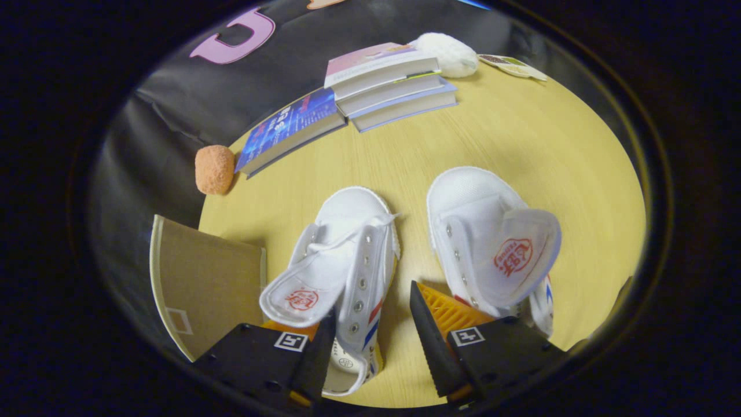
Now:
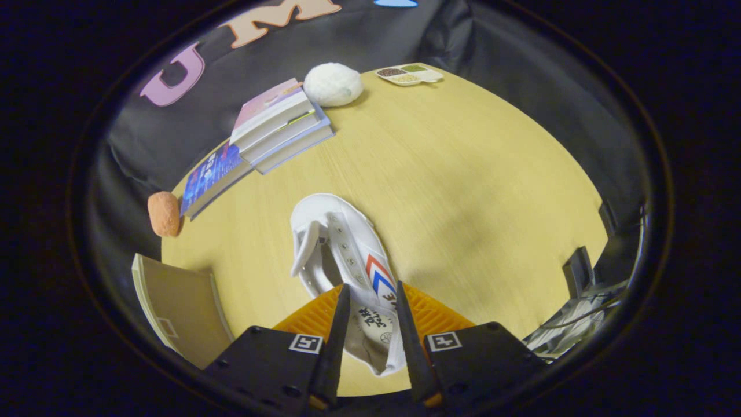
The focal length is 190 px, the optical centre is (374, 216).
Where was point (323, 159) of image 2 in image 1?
[449, 127]
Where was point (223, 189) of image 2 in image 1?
[299, 143]
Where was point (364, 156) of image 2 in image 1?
[500, 135]
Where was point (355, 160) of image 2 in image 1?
[491, 136]
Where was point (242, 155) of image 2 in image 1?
[339, 103]
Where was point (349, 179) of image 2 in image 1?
[488, 156]
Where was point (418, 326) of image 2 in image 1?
on the gripper
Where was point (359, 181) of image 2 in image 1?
[499, 161]
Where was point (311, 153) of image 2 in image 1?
[430, 117]
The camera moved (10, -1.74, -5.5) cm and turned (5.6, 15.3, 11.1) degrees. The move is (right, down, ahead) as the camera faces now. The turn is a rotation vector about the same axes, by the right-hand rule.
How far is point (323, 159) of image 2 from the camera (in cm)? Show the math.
In image 1: (449, 127)
Lens distortion: too large to triangulate
Depth by eye ≈ 30.3 cm
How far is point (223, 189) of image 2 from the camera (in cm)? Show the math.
In image 1: (299, 143)
Lens distortion: too large to triangulate
Depth by eye ≈ 32.5 cm
